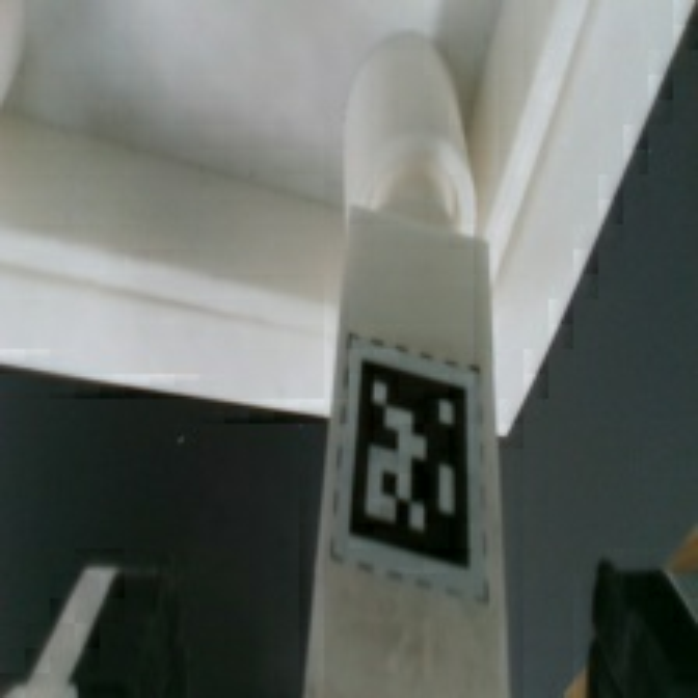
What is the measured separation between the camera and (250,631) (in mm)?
280

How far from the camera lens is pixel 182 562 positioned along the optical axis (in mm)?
244

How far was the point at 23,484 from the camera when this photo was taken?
0.694ft

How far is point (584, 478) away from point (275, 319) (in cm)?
16.3

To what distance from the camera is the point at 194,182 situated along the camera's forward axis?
0.144m

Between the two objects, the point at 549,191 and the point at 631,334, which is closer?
the point at 549,191

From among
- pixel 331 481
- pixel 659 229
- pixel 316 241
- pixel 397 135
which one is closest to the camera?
pixel 331 481

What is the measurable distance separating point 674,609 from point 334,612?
0.052m

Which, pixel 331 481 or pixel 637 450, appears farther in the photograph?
pixel 637 450

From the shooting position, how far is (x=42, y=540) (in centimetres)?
23.0

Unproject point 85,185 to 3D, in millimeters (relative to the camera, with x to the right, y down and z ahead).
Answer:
(-73, -24, 135)

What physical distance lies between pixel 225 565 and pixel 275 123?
152 mm

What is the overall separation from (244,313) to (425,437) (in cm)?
6.6

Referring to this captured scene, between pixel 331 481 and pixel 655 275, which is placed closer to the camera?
pixel 331 481

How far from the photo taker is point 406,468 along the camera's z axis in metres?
0.089

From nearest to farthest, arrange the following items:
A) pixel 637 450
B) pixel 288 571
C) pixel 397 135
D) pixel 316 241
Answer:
pixel 397 135
pixel 316 241
pixel 637 450
pixel 288 571

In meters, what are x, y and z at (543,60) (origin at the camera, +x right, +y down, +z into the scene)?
(0.041, -0.034, 0.107)

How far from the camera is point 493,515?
87 mm

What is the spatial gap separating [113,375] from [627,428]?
20.2cm

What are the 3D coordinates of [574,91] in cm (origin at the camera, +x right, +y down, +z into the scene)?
(4.9, -3.2, 11.0)

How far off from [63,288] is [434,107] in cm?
10.1

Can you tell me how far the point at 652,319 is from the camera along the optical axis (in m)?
0.185

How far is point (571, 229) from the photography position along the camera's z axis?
12.7 cm
